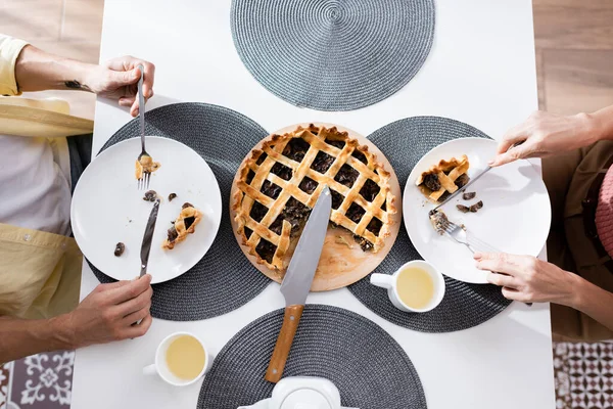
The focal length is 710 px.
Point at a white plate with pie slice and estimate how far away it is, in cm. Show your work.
Pixel: (491, 222)
Opposite edges: (405, 224), (548, 196)
Size in the image = √((548 - 405)² + (224 - 196)²) = 146 px
Physical size ≈ 25.7 cm
Depth = focal length × physical size / size in the image = 710 × 25.7 / 146 = 125.0 cm
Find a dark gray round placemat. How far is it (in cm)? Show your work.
Pixel: (403, 252)
Opposite edges: (411, 119), (437, 331)
Size in the image = √((437 - 411)² + (331 - 119)²) = 214 px
Physical size ≈ 37.9 cm
Depth = focal length × physical size / size in the image = 710 × 37.9 / 214 = 125.7 cm
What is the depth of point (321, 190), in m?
1.237
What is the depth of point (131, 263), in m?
1.230
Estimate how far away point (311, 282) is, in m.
1.229
